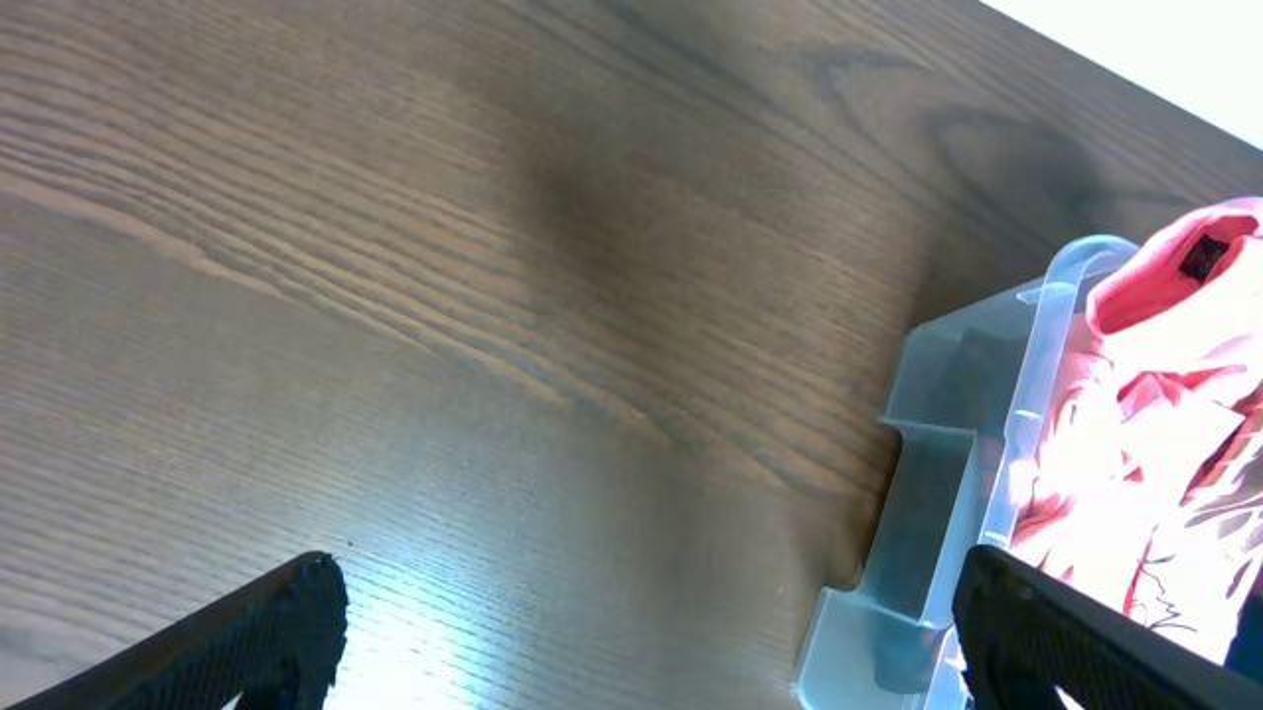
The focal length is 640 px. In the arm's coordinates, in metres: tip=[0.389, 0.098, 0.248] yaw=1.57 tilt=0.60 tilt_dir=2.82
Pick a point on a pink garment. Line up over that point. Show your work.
Pink garment: at (1159, 371)
Where the gripper would land: (531, 471)
Error right in the picture ≈ 0.235 m
Error up in the picture ≈ 0.046 m
Picture right, in the arm's axes = (cos(yaw), sin(yaw)) = (cos(1.57), sin(1.57)) = (0.001, 1.000)
Picture up, in the arm's axes = (-sin(yaw), cos(yaw)) = (-1.000, 0.001)
Move = error right × picture right + error up × picture up = 0.235 × (0.001, 1.000) + 0.046 × (-1.000, 0.001) = (-0.046, 0.235) m
Goal = tip + move = (0.389, 0.098) + (-0.046, 0.235) = (0.343, 0.333) m
Length of the move = √((-0.046)² + 0.235²) = 0.239 m
Lined up before moving (within 0.02 m)? 0.239 ≥ 0.02, so no
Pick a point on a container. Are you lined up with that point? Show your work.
Container: at (979, 361)
Where the gripper would land: (531, 471)
Error right in the picture ≈ 0.218 m
Error up in the picture ≈ 0.057 m
Picture right, in the arm's axes = (cos(yaw), sin(yaw)) = (cos(1.57), sin(1.57)) = (0.001, 1.000)
Picture up, in the arm's axes = (-sin(yaw), cos(yaw)) = (-1.000, 0.001)
Move = error right × picture right + error up × picture up = 0.218 × (0.001, 1.000) + 0.057 × (-1.000, 0.001) = (-0.057, 0.218) m
Goal = tip + move = (0.389, 0.098) + (-0.057, 0.218) = (0.332, 0.316) m
Length of the move = √((-0.057)² + 0.218²) = 0.225 m
Lined up (within 0.02 m)? 0.225 ≥ 0.02, so no
